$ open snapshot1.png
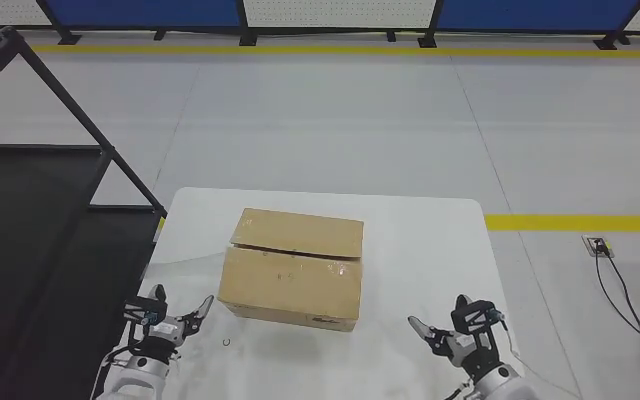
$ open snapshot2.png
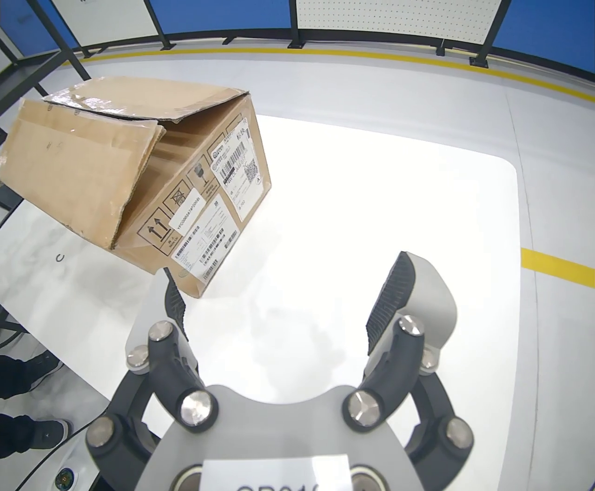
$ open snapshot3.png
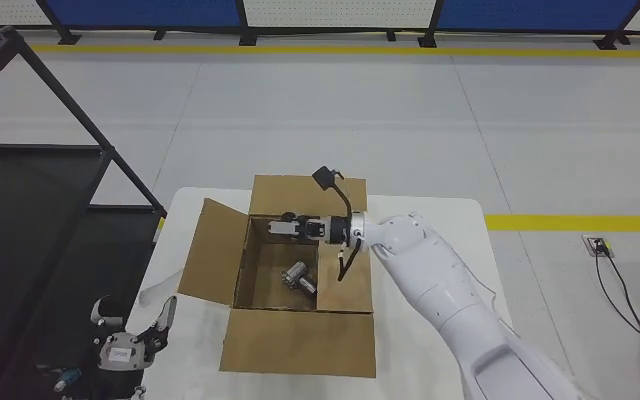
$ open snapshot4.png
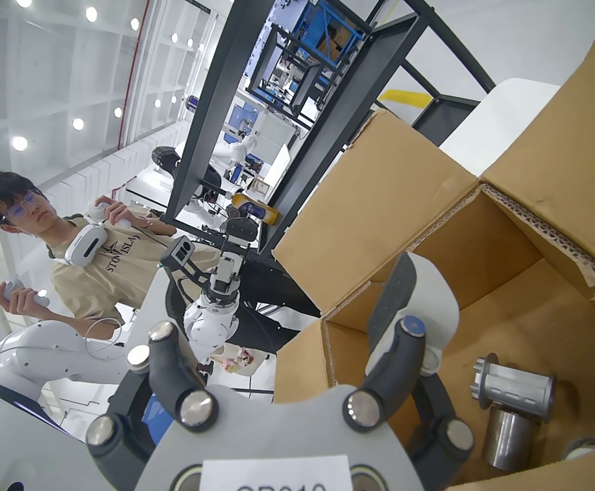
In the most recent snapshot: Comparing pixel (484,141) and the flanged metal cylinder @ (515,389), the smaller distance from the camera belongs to the flanged metal cylinder @ (515,389).
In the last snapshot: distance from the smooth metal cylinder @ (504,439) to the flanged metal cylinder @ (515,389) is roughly 4.8 centimetres
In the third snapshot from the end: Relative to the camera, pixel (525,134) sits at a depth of 123.0 centimetres.
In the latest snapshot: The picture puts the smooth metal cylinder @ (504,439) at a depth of 18.5 centimetres.
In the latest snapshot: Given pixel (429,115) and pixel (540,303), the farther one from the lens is pixel (429,115).
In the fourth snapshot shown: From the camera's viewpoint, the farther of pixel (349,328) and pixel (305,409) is pixel (349,328).
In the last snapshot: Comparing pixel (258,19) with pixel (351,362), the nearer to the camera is pixel (351,362).
